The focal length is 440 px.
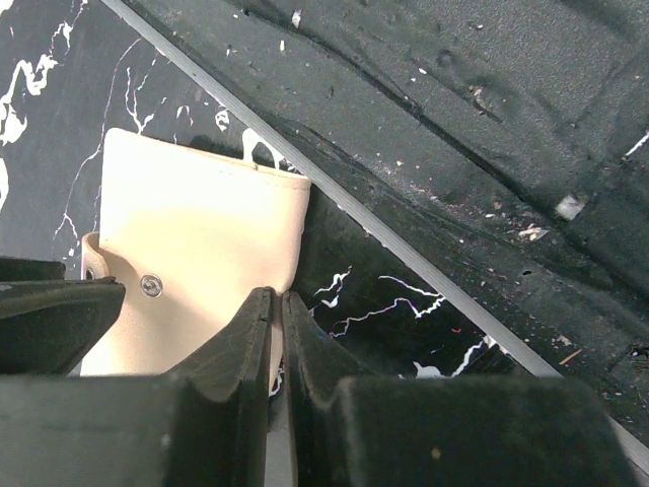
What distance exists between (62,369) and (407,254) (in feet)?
0.36

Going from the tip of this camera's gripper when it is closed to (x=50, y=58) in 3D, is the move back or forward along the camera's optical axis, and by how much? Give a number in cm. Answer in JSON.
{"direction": "forward", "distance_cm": 3.4}

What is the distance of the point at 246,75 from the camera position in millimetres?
162

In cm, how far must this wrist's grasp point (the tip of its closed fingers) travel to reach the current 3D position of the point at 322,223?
3.1

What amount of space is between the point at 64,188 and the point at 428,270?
164mm

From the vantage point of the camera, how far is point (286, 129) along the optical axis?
6.22 inches

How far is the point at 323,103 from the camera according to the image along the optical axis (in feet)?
0.50

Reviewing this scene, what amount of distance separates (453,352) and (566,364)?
0.03 m

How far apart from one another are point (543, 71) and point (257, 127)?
8.6 cm

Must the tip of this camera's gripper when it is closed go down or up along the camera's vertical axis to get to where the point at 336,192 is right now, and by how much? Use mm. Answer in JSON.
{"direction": "up", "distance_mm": 36}

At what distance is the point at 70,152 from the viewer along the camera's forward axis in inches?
7.34

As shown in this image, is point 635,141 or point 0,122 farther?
point 0,122

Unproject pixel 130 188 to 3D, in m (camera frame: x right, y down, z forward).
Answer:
(-0.068, -0.019, 0.147)

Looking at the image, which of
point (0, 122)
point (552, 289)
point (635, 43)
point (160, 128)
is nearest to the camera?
point (635, 43)

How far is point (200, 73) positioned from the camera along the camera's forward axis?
0.535 feet

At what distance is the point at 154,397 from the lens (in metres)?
0.03

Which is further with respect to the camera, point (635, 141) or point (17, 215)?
point (17, 215)

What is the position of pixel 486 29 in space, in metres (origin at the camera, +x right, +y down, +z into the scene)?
(0.042, -0.056, 0.119)

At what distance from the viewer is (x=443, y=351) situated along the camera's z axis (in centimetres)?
13.4

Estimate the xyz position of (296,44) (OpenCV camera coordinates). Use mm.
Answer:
(-10, -68, 150)

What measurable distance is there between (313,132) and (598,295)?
9.9 centimetres

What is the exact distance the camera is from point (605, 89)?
0.364ft

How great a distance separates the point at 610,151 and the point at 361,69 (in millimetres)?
70

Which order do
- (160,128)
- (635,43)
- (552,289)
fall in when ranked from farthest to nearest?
1. (160,128)
2. (552,289)
3. (635,43)

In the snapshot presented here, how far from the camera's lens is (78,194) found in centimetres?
18.8

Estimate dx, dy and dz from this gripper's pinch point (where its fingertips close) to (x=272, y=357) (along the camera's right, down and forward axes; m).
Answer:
(-0.002, 0.021, 0.003)

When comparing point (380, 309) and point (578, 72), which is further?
point (380, 309)
